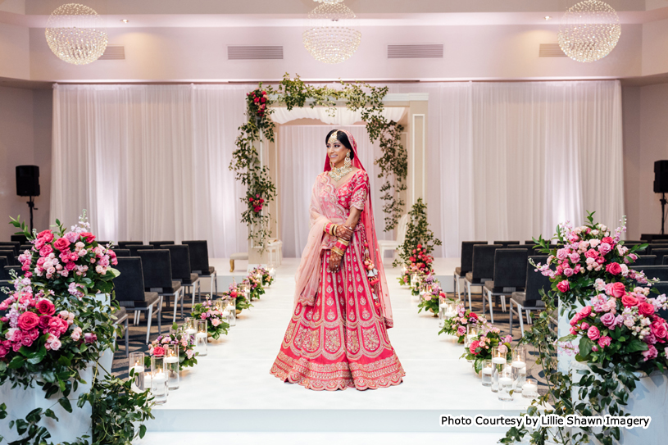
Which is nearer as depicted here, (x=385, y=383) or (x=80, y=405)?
(x=80, y=405)

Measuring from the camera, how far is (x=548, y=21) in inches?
368

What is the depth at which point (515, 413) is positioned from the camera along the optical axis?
281 centimetres

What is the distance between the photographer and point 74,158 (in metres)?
10.3

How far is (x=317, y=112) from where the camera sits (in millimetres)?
8305

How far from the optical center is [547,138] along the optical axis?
33.9ft

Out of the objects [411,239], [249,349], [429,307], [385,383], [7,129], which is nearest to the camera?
[385,383]

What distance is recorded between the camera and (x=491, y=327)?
140 inches

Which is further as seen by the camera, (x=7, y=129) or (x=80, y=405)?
(x=7, y=129)

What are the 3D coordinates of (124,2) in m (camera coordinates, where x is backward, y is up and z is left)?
(-8.80, 3.76, 3.57)

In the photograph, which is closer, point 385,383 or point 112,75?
point 385,383

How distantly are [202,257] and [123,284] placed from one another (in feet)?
7.01

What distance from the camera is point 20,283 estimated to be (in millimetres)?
2223

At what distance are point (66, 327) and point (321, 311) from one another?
148 cm

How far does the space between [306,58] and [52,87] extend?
5118 millimetres

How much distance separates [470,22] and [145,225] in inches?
290

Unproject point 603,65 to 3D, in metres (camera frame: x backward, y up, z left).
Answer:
(-9.59, 2.92, -5.01)

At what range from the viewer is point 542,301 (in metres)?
4.64

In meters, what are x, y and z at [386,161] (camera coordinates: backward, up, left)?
(-9.56, 1.12, -0.97)

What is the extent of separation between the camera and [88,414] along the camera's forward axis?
2303 mm

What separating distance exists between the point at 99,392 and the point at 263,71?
816cm

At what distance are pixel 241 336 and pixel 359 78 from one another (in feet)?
21.5

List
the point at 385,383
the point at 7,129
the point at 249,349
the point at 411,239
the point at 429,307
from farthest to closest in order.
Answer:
the point at 7,129
the point at 411,239
the point at 429,307
the point at 249,349
the point at 385,383
